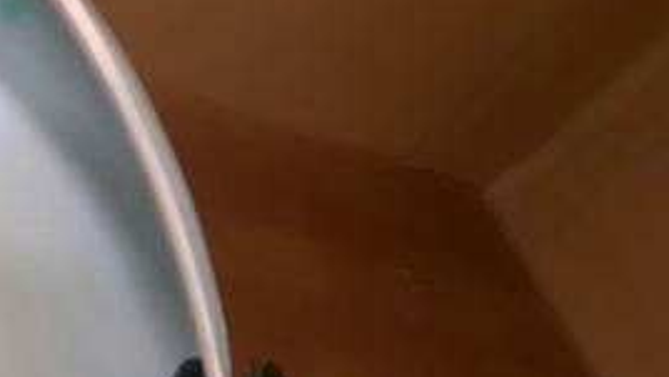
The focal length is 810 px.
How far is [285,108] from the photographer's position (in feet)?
2.470

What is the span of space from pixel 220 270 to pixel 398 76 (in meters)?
0.294

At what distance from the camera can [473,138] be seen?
2.951ft

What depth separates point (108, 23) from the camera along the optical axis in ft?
1.971

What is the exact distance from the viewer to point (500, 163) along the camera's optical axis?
0.960 metres

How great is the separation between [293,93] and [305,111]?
1.18 inches

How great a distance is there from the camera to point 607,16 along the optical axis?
32.59 inches

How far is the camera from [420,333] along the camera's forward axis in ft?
2.297

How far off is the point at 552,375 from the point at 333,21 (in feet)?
1.270

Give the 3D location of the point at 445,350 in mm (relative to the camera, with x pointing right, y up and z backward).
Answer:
(88, -132, -705)

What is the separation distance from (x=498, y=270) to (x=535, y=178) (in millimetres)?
128

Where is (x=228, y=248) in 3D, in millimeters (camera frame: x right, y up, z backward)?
(-80, -44, -604)

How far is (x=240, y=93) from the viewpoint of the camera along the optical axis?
0.715 metres

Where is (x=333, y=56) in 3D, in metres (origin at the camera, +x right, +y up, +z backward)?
(-0.003, 0.119, -0.724)

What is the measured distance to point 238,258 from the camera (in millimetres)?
604

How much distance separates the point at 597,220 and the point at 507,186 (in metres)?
0.111

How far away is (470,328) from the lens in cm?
76.1

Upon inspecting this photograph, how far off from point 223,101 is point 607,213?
0.426 meters
